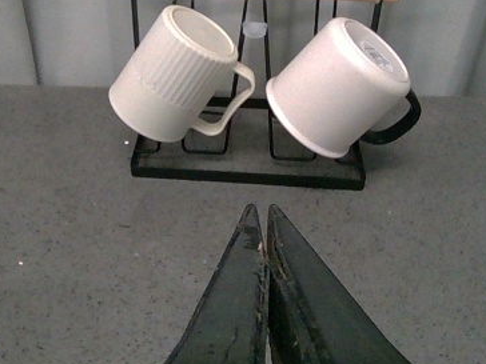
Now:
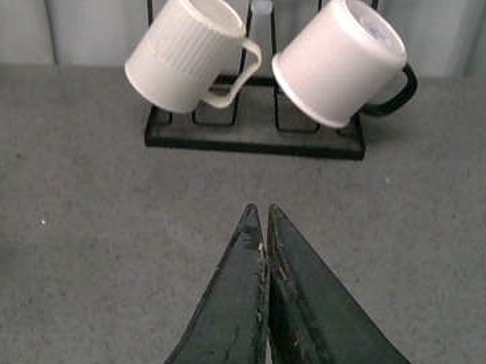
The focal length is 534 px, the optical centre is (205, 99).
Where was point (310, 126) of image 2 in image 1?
[307, 154]
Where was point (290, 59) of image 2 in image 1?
[285, 86]
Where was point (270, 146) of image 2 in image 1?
[264, 175]
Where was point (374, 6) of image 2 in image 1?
[374, 26]
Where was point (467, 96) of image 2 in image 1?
[470, 117]
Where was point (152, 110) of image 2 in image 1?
[139, 138]
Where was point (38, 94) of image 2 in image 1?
[19, 118]
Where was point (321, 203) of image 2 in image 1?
[319, 239]
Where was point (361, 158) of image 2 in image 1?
[361, 187]
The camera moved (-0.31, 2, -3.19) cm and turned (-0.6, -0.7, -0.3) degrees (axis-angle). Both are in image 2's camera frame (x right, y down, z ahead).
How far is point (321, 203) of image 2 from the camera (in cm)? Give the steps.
Same point in image 1: (319, 239)
Lens distortion: small
Without the rotation = (319, 239) rotated by (0.6, 0.7, 0.3) degrees = (325, 234)
Parallax in y = 234 − 203 = 31 px
Pixels from centre = 234 − 99 = 135 px
Depth = (focal length × move down − pixels from centre × move ahead) / parallax = (534 × 2 − 135 × (-3.19)) / 31 = (1068 − (-430.65)) / 31 = 1498.65 / 31 = 48.3 cm
